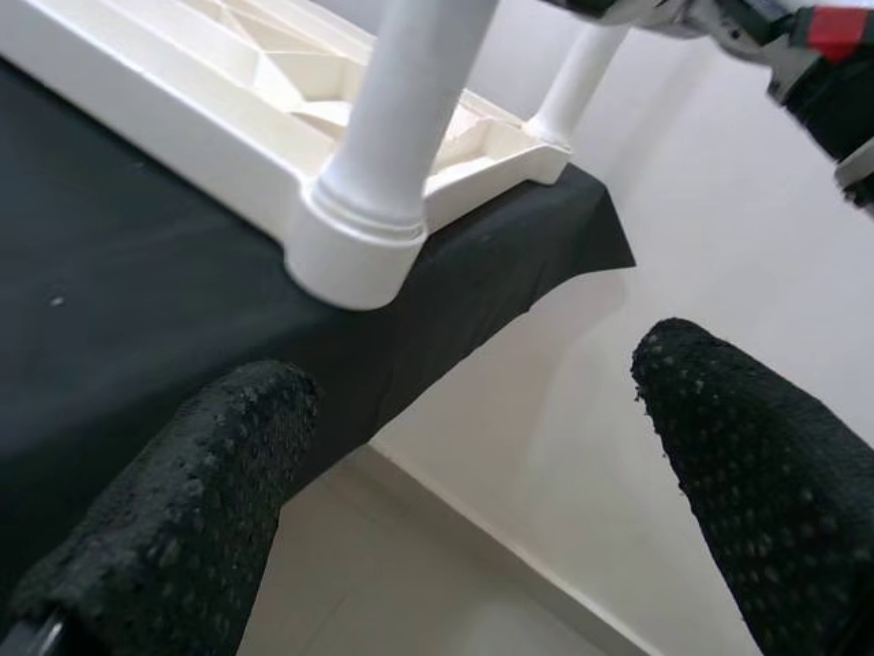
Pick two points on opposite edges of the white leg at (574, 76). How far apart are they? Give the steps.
Real span ≈ 3.7 cm
Endpoints: (561, 70), (596, 87)
Span in the image = √((596 − 561)² + (87 − 70)²) = 39 px
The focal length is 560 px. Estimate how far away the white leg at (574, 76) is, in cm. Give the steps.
Distance = focal length × real span / span in the image = 560 × 3.7 / 39 = 53.1 cm
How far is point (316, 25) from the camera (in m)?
0.54
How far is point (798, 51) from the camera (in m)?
0.24
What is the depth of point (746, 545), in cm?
6.9
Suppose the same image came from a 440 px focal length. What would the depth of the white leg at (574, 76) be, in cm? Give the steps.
Distance = focal length × real span / span in the image = 440 × 3.7 / 39 = 41.7 cm
